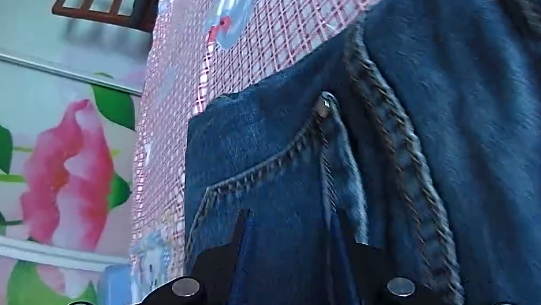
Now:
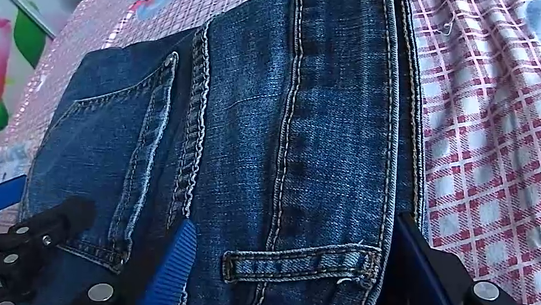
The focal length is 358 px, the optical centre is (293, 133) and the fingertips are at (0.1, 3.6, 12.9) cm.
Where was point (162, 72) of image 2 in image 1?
[321, 126]
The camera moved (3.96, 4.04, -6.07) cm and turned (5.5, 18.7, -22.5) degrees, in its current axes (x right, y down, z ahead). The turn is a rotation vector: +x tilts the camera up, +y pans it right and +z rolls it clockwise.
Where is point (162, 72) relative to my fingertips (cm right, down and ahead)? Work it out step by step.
Same point in image 1: (321, 126)
Lens distortion: small
Corrected for the turn = (321, 126) rotated by (-5.5, -18.7, 22.5) degrees = (199, 148)
Parallax in y = 148 - 72 = 76 px
Pixels from centre = 148 - 133 = 15 px
Depth = (focal length · move down - pixels from centre · move ahead) / parallax = (358 · 4.04 - 15 · (-6.07)) / 76 = (1446.32 - (-91.05)) / 76 = 1537.37 / 76 = 20.2 cm
Right of the camera ≈ -7.9 cm
Down from the camera ≈ -3.7 cm
From the fingertips = (right, down, depth) - fingertips = (-7.9, -3.7, 20.2) - (0.1, 3.6, 12.9) = (-8.0, -7.3, 7.3) cm
Is that point where the fingertips would close? no
